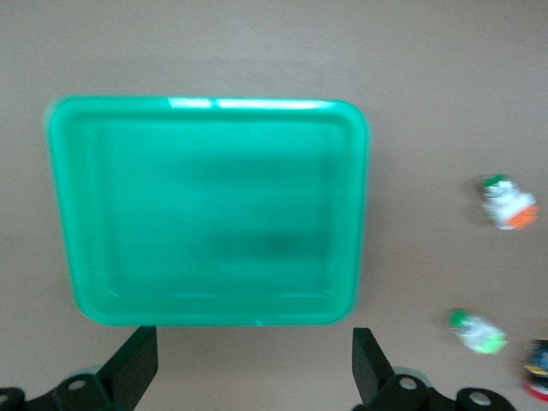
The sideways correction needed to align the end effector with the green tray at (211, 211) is 0.066 m left.
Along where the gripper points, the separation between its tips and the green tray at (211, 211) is 0.230 m.
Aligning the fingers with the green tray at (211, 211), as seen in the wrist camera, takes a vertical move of 0.039 m up.
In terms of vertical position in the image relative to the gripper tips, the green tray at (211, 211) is further up.
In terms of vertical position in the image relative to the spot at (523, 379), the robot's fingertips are further up.
